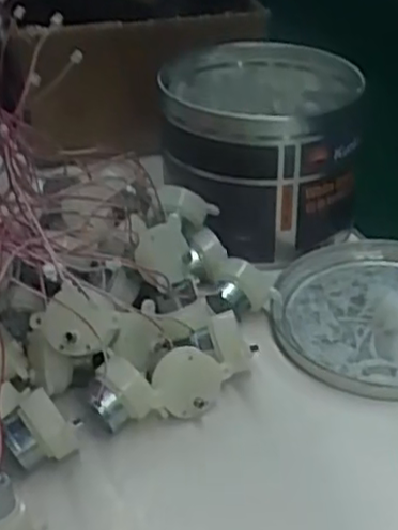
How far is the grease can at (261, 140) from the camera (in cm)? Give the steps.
Edges: (261, 41), (261, 264)
Actual size ≈ 14.7 cm
Size in pixels = 264 - 41 = 223 px
Focal length ≈ 760 px
Depth = focal length * actual size / size in pixels = 760 * 14.7 / 223 = 50.1 cm
